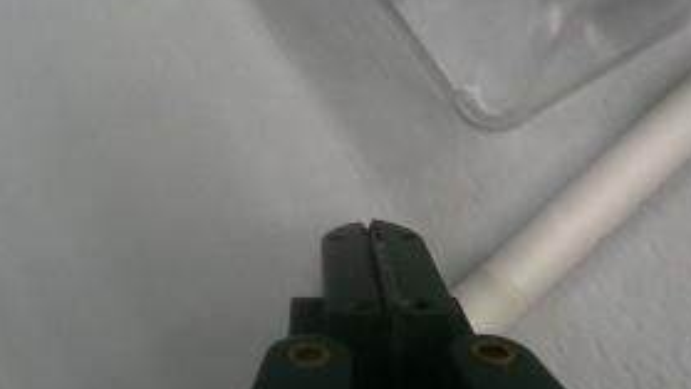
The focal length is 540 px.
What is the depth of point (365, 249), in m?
0.094
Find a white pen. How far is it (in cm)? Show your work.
Location: (647, 147)
Endpoints: (645, 118), (685, 163)
Apparent size = sqrt((685 - 645)^2 + (163 - 118)^2) = 60 px
Physical size ≈ 1.3 cm
Distance = focal length * physical size / apparent size = 540 * 1.3 / 60 = 11.7 cm
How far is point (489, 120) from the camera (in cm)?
12.3
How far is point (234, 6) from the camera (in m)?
0.137
